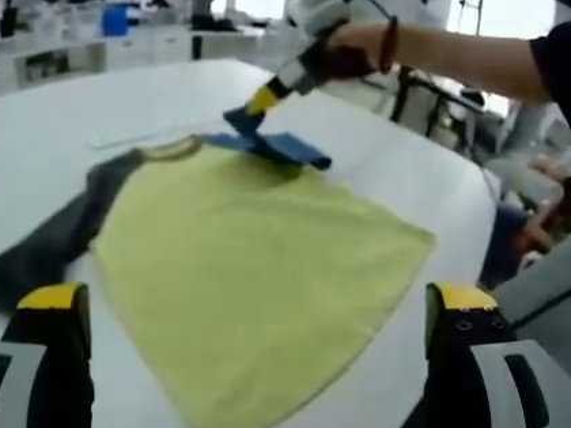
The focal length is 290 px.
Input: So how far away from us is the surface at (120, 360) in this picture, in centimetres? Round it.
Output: 19 centimetres
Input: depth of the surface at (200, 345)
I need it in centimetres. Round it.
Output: 22 centimetres
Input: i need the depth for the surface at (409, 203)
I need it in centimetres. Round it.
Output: 45 centimetres
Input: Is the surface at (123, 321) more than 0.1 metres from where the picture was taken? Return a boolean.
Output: True
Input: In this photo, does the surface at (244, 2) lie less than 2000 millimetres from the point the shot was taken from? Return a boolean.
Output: False
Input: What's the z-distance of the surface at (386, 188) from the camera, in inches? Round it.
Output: 19 inches
